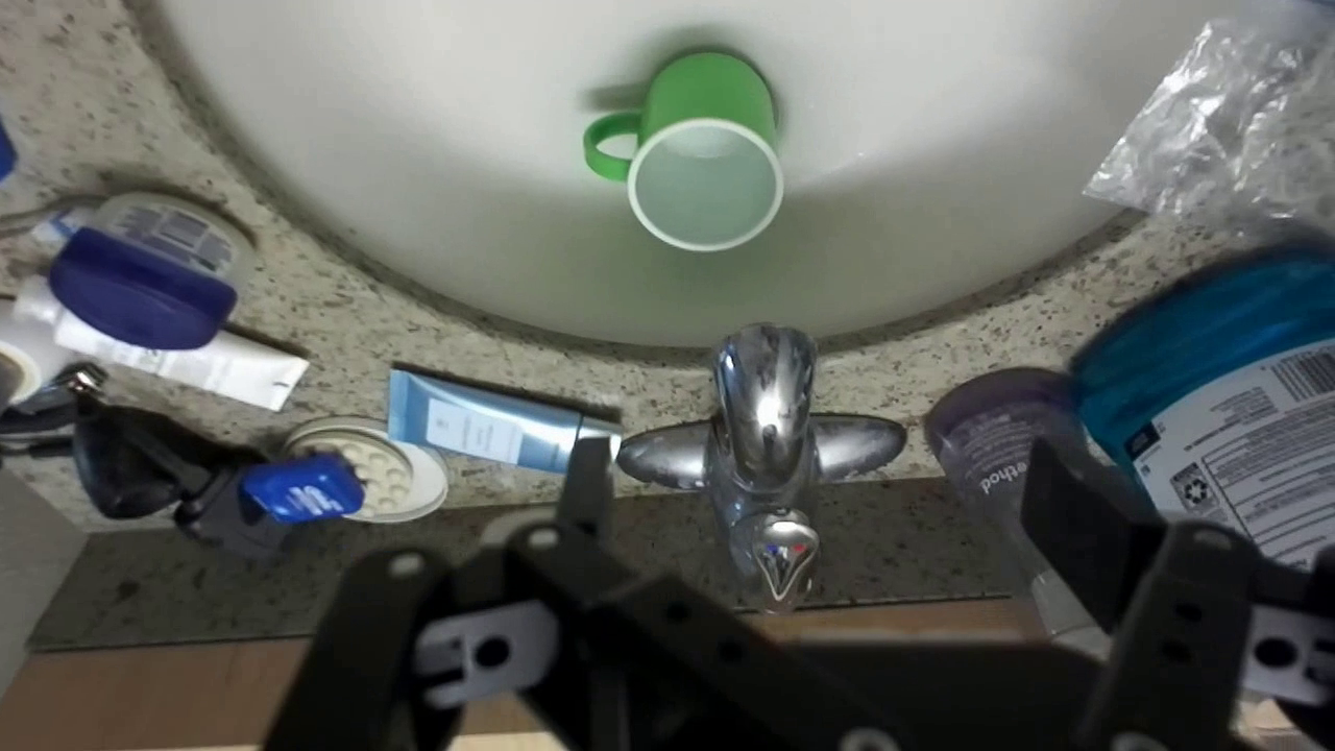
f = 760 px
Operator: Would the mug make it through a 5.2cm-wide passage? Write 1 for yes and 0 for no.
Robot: 0
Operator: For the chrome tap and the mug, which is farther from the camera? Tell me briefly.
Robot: The mug is the more distant one.
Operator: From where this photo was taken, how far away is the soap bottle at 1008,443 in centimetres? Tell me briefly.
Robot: Approximately 36.9cm.
